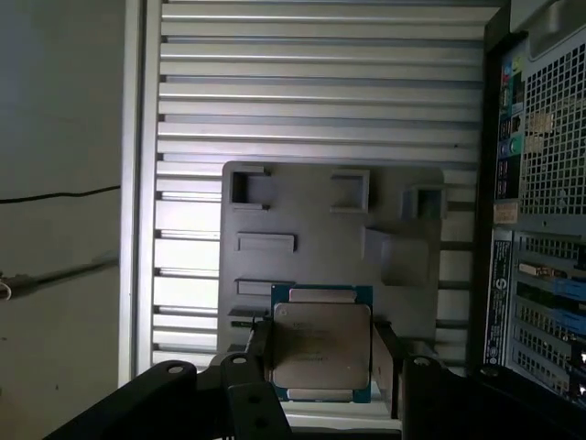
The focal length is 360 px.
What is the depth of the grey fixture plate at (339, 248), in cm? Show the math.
Actual size: about 21.6 cm
Edges: (220, 256), (438, 261)
Size in pixels = sqrt((438 - 220)^2 + (261 - 256)^2) = 218 px
Depth = focal length * actual size / size in pixels = 360 * 21.6 / 218 = 35.7 cm
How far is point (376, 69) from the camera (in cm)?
35.5
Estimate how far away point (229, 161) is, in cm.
36.3
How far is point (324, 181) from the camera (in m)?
0.36
